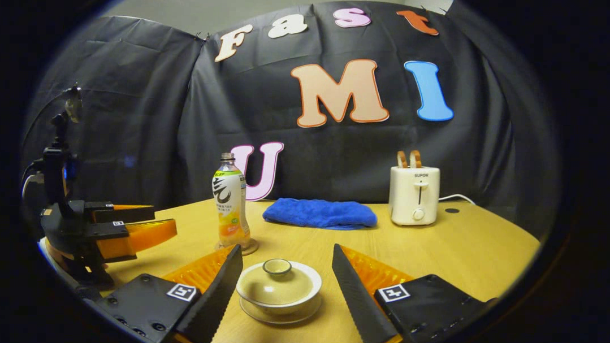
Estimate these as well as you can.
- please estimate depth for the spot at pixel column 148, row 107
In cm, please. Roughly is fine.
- 70 cm
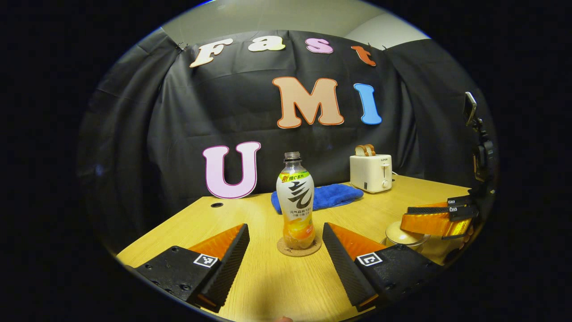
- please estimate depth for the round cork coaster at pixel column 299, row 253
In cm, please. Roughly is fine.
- 21 cm
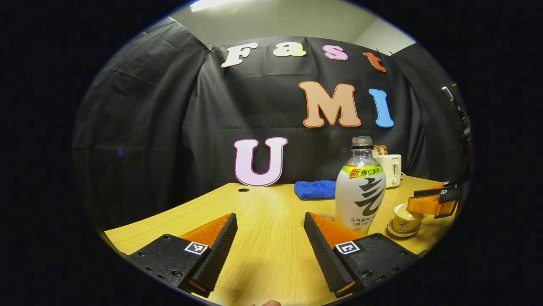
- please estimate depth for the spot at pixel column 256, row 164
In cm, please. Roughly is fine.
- 71 cm
